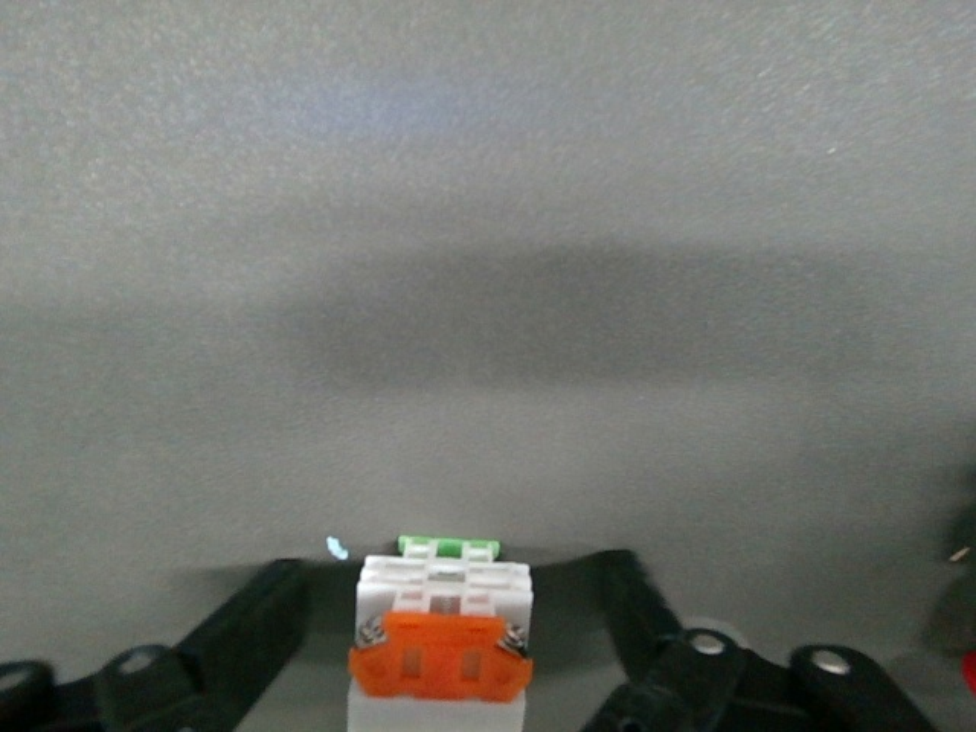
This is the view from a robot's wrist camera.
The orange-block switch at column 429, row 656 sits 47 mm from the gripper's fingertips.
